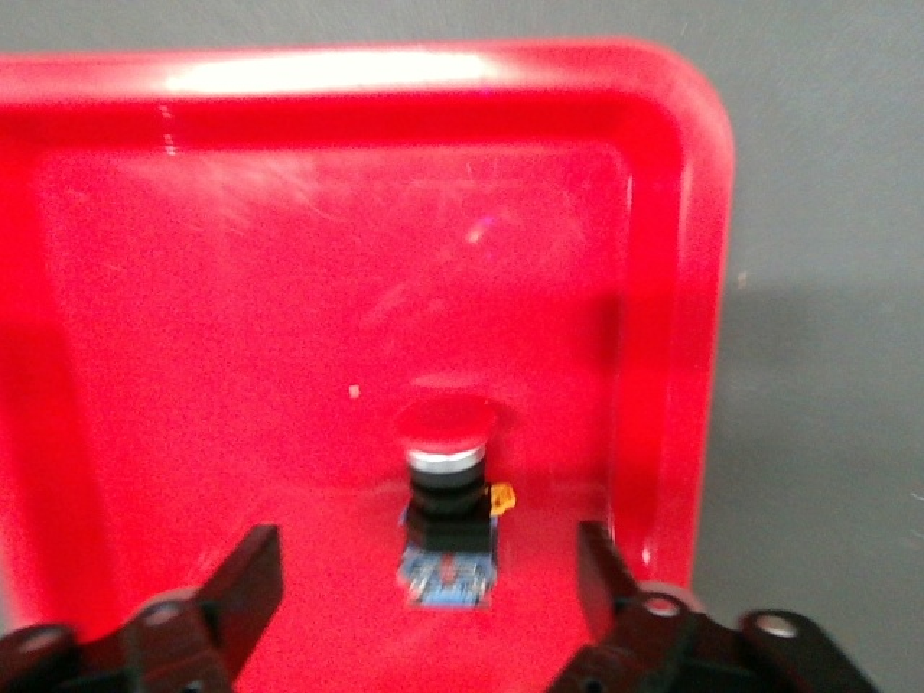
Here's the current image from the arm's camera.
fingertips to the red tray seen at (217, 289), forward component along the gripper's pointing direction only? 5.2 centimetres
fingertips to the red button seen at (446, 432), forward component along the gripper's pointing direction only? 3.2 centimetres
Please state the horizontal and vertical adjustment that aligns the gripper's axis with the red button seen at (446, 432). 0.3 centimetres right / 3.2 centimetres up
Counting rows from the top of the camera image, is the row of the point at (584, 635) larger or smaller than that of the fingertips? larger
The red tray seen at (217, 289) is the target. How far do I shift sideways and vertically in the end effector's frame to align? 8.3 centimetres left / 8.2 centimetres up
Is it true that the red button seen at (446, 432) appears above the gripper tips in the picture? yes
